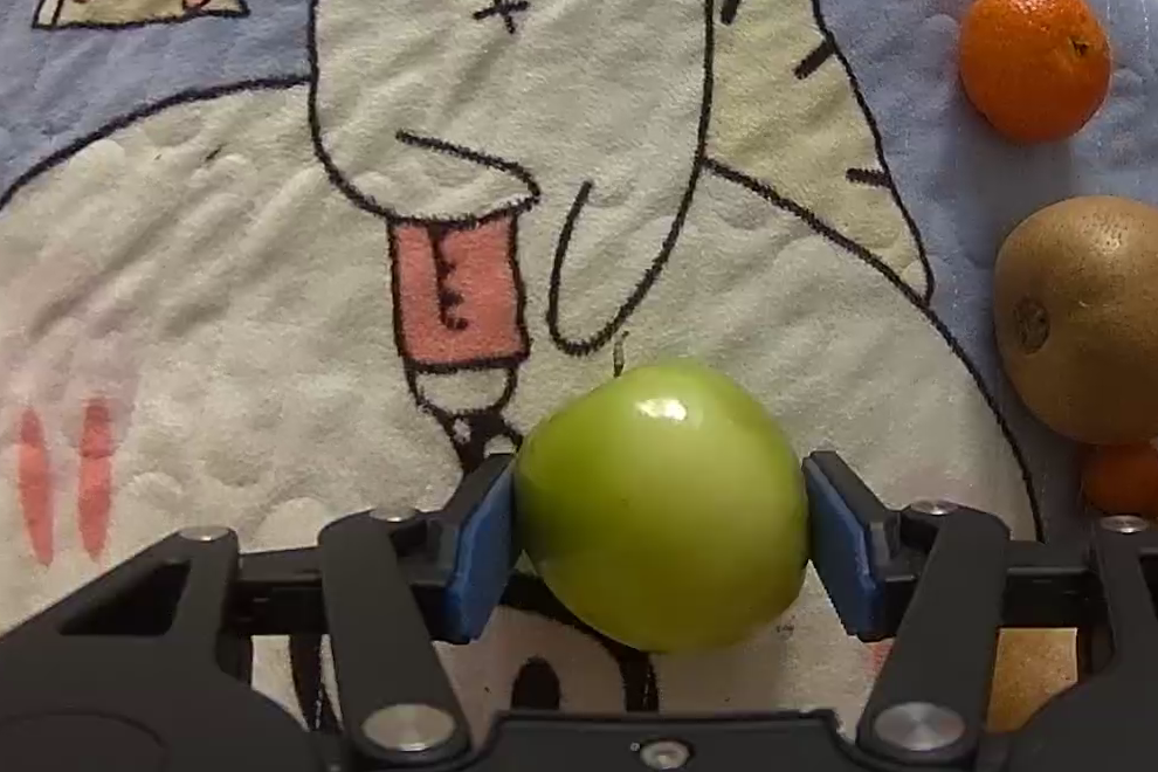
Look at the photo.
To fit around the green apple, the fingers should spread 4.4 centimeters.
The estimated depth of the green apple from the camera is 12.3 centimeters.
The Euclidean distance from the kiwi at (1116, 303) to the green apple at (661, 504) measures 10.6 centimeters.
